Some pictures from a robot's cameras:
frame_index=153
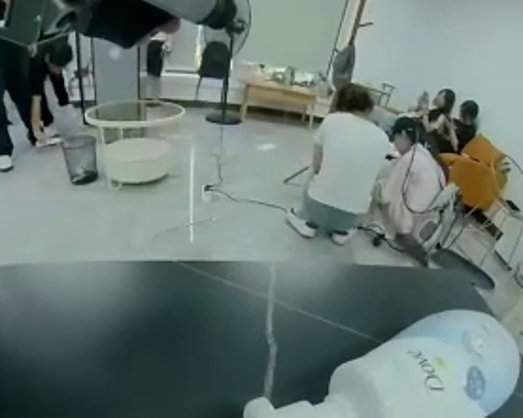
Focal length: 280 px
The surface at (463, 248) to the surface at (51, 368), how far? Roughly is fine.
8 feet
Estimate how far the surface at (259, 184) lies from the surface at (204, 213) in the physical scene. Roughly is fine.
2 feet
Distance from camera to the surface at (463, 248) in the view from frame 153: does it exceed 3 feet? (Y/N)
Y
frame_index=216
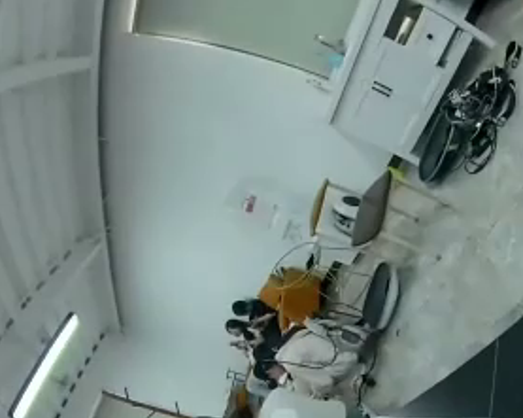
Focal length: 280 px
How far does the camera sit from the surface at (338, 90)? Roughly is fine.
6 feet
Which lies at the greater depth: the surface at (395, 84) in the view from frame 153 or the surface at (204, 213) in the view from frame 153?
the surface at (395, 84) in the view from frame 153
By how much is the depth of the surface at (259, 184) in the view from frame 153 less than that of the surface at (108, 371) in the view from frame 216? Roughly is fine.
4 feet
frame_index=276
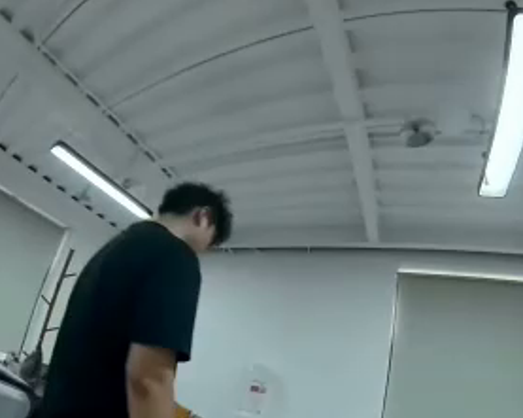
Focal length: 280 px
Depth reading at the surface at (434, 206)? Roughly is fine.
8 feet
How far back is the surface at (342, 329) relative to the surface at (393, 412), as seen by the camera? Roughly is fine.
2 feet
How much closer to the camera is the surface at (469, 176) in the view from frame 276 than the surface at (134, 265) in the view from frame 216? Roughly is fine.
5 feet
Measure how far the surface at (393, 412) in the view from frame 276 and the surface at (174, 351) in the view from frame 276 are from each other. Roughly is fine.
8 feet
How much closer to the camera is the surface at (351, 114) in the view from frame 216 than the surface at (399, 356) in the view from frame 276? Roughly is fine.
1 foot
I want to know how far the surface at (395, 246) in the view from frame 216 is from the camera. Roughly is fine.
6 feet
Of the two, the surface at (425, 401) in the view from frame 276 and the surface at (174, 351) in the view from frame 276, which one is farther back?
the surface at (425, 401) in the view from frame 276
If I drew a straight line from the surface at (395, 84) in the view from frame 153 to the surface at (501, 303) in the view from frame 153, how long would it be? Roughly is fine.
11 feet
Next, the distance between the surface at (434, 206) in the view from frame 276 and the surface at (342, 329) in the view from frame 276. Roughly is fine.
5 feet
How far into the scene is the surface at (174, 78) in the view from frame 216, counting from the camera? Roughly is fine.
8 feet
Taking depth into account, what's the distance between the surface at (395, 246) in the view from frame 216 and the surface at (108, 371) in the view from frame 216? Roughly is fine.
14 feet
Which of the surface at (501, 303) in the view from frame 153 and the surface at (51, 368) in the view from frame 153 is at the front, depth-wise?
the surface at (51, 368) in the view from frame 153
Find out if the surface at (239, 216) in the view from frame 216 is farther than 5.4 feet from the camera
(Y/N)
Y
